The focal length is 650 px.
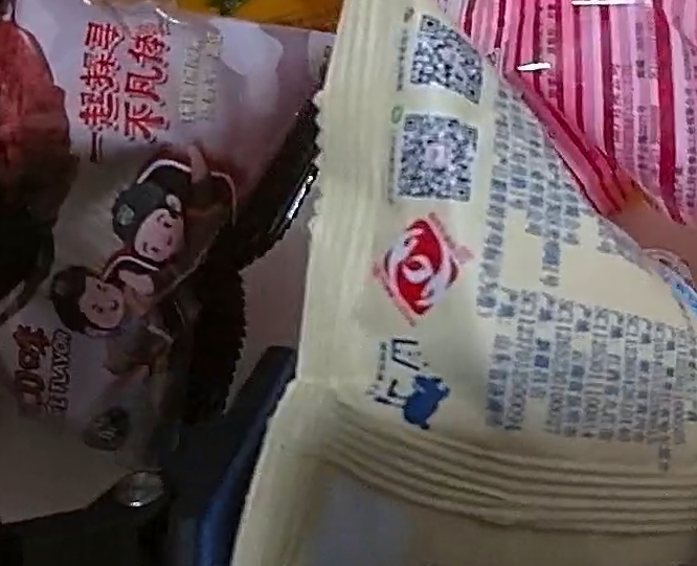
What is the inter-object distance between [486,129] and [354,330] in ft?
0.102

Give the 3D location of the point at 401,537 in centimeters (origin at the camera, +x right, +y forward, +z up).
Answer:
(0.5, 7.4, -3.1)

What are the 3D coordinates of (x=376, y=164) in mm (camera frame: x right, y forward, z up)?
(3, 77, 14)

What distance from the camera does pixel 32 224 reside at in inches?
3.46

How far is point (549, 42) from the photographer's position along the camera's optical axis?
126 mm

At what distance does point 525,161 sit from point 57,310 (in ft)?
0.244

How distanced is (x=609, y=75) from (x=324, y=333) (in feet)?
0.288

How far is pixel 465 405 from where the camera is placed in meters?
0.075

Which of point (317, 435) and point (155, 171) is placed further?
point (155, 171)

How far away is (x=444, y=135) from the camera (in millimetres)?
78

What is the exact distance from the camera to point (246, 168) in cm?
11.1

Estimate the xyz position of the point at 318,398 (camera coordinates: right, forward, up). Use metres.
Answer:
(-0.004, 0.073, -0.013)

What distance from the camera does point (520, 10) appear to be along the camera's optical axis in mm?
130

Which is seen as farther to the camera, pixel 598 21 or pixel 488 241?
pixel 598 21

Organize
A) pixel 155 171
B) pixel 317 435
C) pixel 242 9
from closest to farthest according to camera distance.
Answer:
pixel 317 435, pixel 155 171, pixel 242 9

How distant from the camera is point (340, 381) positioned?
0.074 metres

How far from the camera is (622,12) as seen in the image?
0.121m

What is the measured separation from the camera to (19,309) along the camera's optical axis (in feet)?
0.300

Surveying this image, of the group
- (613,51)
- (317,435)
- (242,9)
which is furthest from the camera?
(242,9)

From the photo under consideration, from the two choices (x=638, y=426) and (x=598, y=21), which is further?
(x=598, y=21)

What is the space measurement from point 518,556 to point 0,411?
0.147 m

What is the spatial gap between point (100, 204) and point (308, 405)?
45 mm
